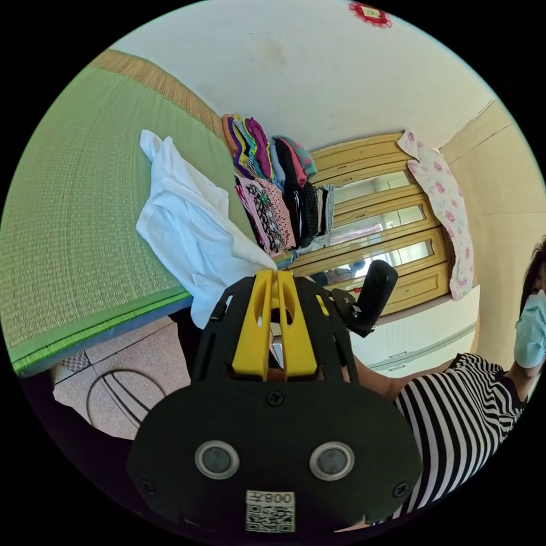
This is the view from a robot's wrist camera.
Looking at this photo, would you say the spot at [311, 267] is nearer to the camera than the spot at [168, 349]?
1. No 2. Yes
1.
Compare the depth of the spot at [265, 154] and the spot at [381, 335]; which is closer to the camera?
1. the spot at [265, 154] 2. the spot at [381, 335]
1.
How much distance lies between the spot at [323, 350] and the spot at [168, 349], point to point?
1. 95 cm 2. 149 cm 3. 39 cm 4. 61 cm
1.
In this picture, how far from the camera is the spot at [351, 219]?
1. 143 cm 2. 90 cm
1.
